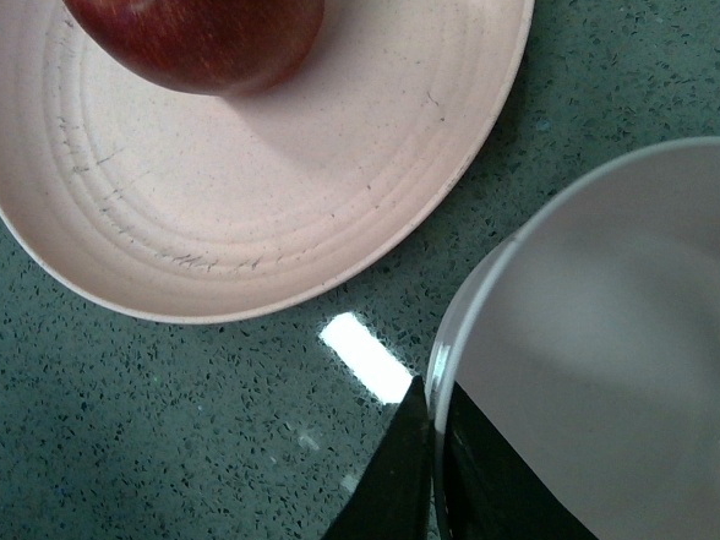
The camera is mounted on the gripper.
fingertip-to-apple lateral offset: Left: 5.5 centimetres.
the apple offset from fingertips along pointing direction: 7.8 centimetres.
